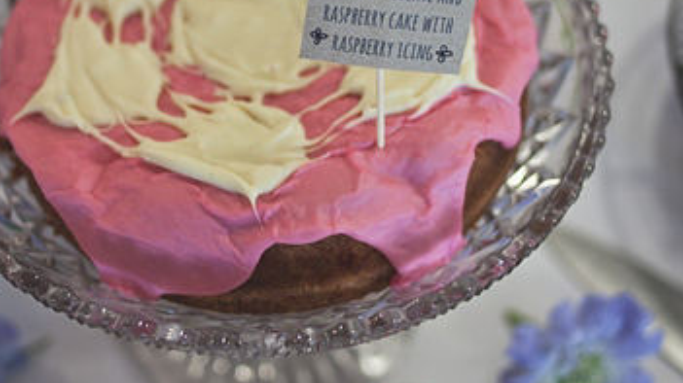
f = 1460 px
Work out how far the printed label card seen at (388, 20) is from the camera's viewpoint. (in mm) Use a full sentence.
The z-distance from the camera to the printed label card seen at (388, 20) is 589 mm.
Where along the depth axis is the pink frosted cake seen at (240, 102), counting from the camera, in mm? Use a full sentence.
Relative to the camera, the pink frosted cake seen at (240, 102) sits at a depth of 638 mm.
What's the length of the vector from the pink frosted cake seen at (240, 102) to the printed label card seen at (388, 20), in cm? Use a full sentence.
As the crow flies, the pink frosted cake seen at (240, 102) to the printed label card seen at (388, 20) is 8.5 cm.
